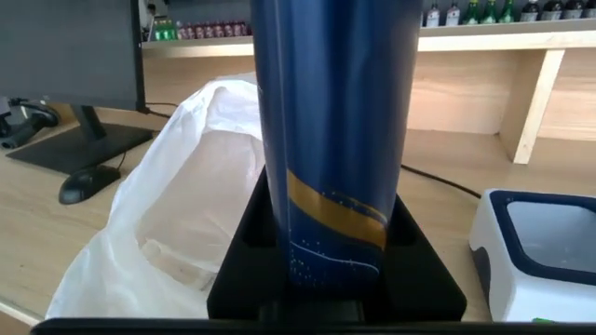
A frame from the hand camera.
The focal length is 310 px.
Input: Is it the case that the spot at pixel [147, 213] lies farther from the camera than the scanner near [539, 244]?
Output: yes
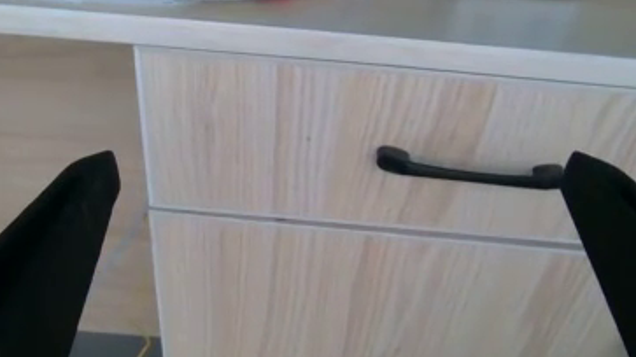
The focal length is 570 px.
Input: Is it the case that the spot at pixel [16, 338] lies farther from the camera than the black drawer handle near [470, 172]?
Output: no
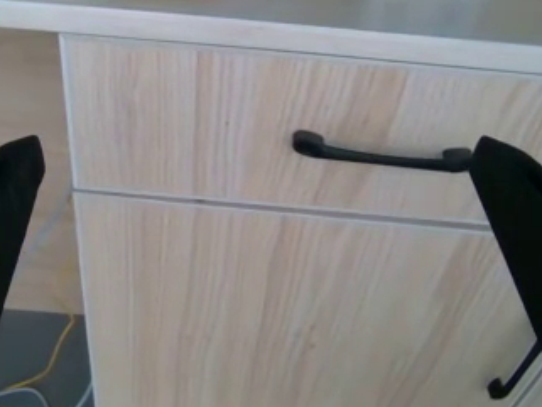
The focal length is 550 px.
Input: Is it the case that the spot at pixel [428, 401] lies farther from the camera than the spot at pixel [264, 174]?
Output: yes
